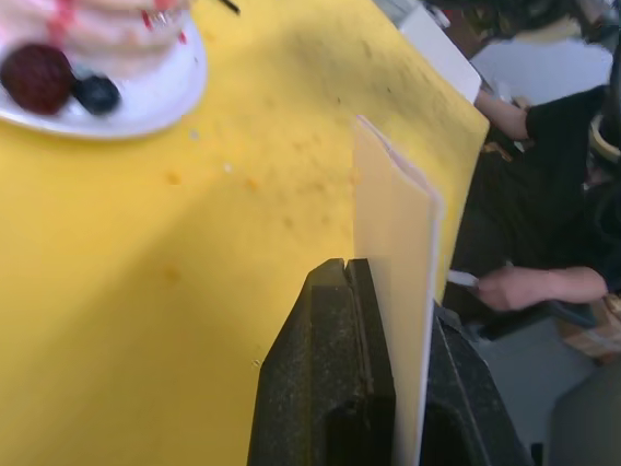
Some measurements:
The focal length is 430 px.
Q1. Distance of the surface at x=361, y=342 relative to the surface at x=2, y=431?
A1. 8.0 cm

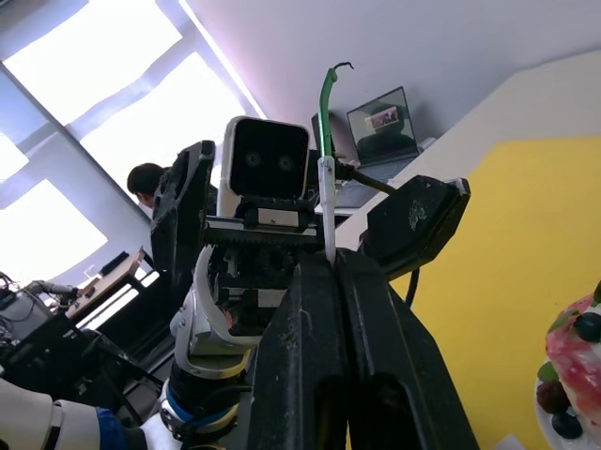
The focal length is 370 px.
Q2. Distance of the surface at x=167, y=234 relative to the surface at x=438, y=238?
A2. 8.8 cm

